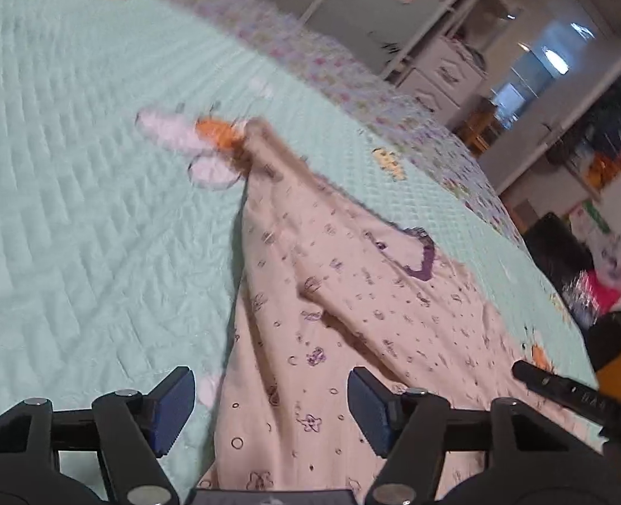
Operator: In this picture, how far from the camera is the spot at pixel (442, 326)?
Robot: about 40.6 cm
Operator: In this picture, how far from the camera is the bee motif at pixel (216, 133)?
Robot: about 39.8 cm
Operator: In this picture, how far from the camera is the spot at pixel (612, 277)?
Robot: about 162.4 cm
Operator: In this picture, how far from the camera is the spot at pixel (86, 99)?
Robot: about 30.7 cm
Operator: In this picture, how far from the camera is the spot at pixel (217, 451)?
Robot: about 17.9 cm
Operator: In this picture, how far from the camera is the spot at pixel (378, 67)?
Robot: about 214.7 cm
